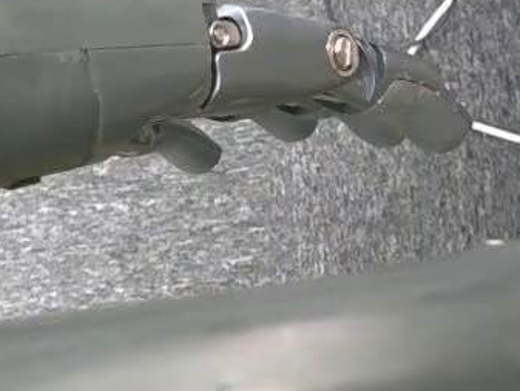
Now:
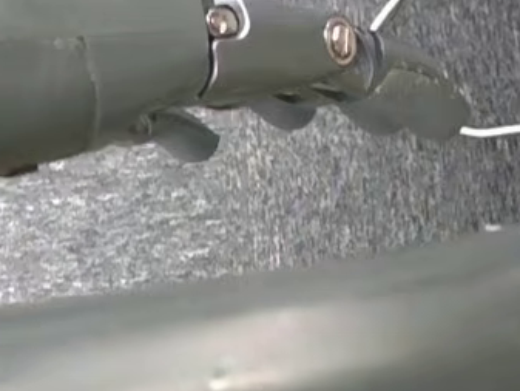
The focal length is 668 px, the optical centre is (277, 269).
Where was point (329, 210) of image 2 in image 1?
[375, 219]
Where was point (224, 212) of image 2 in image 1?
[268, 219]
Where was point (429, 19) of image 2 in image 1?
[481, 24]
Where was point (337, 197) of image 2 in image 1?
[383, 205]
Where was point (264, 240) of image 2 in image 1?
[308, 248]
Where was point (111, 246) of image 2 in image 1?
[154, 252]
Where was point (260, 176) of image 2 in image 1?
[304, 184]
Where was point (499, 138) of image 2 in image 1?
out of view
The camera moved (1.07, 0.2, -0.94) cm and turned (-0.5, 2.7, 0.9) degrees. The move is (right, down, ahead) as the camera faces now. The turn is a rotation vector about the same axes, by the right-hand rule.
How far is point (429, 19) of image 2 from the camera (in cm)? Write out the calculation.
Same point in image 1: (481, 24)
Lens distortion: small
Corrected for the turn = (481, 24) rotated by (0.5, -2.7, -0.9) degrees = (444, 18)
Parallax in x = 444 − 429 = 15 px
Pixels from centre = 444 − 277 = 167 px
Depth = (focal length × move right − pixels from centre × move ahead) ÷ parallax = (668 × 1.07 − 167 × (-0.94)) ÷ 15 = (714.76 − (-156.98)) ÷ 15 = 871.74 ÷ 15 = 58.1 cm
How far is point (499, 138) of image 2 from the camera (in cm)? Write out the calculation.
Same point in image 1: out of view, so can't triangulate
Estimated depth ≈ 54.9 cm
